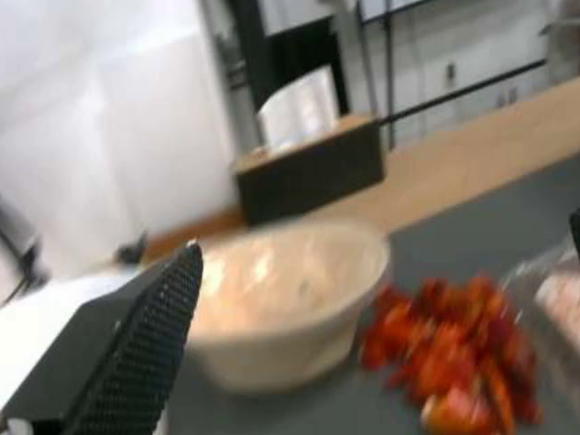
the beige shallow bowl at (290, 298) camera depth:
43.7 cm.
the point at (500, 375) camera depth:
31.5 cm.
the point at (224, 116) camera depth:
68.6 cm.
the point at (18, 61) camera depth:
64.2 cm.
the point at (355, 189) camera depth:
68.8 cm.
